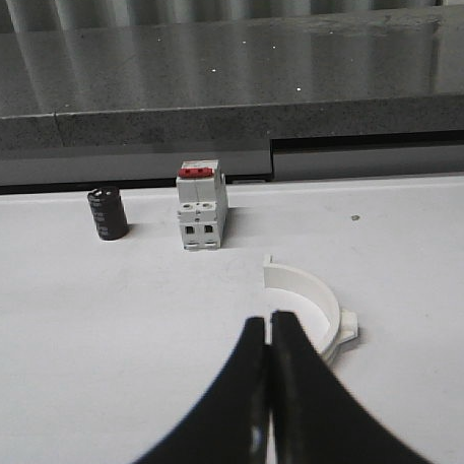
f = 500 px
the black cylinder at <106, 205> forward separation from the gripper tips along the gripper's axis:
0.344 m
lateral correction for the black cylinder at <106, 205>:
left
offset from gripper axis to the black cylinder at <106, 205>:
left 0.156 m, down 0.084 m
